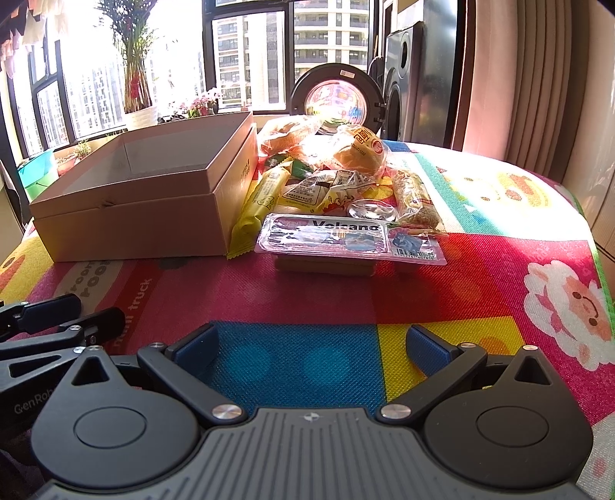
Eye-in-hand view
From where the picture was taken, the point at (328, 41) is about 181.5 centimetres away.
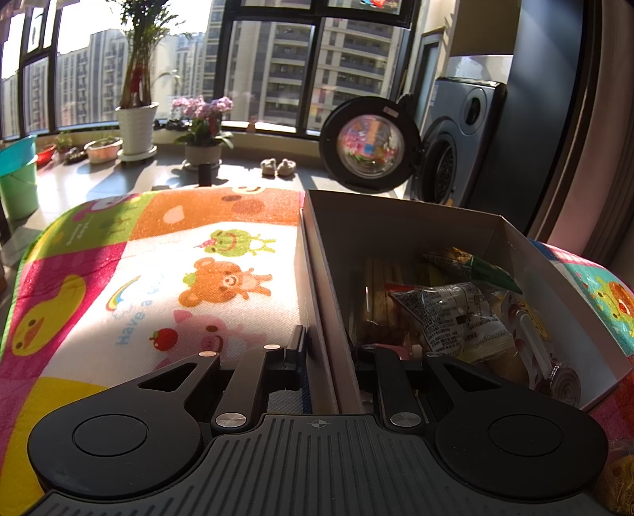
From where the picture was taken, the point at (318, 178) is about 198.2 centimetres away.
